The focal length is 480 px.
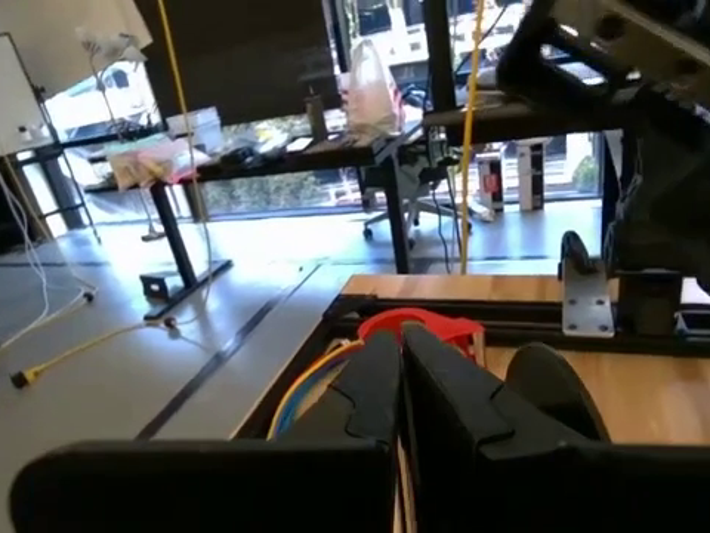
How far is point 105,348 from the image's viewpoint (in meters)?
2.52

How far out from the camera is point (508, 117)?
872 millimetres

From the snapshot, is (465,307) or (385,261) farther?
(385,261)

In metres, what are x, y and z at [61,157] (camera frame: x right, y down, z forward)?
(-2.553, -0.944, 4.083)

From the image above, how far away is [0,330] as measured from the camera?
2935 mm

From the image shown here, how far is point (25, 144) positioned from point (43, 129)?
183 mm

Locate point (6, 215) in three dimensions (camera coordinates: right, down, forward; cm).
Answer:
(-303.0, -44.3, 406.3)

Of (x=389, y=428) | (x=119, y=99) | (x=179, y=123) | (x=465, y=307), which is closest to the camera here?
(x=389, y=428)

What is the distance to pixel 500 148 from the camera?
3.19 m

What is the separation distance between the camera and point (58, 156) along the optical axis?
4025mm

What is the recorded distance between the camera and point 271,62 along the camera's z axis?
10.804 ft

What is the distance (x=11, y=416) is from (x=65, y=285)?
5.305 ft

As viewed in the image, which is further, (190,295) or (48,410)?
(190,295)

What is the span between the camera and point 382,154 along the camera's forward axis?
188.8cm

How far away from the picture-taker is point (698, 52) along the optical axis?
0.378 ft

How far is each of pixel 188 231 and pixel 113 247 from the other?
79.2 cm

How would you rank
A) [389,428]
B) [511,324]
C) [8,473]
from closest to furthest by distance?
[389,428] → [511,324] → [8,473]

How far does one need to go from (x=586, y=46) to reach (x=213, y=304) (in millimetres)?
2843

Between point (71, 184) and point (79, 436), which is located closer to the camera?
point (79, 436)

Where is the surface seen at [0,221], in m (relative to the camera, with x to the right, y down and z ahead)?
(-3.059, -0.389, 4.032)

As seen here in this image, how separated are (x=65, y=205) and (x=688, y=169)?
16.425 ft

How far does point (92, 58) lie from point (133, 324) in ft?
7.29

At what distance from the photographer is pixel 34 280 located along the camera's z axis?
3.66 meters
